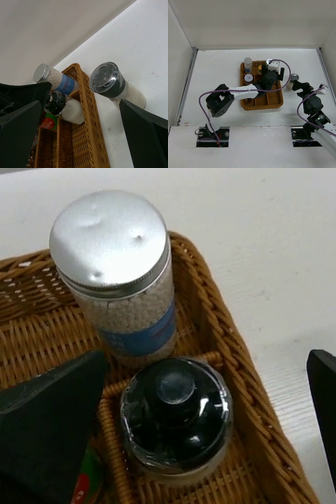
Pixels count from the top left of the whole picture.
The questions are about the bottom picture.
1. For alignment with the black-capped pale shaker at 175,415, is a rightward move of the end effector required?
No
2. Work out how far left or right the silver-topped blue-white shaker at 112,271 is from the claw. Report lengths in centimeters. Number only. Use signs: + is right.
-4.5
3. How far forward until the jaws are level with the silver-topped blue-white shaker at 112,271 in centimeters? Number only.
4.5
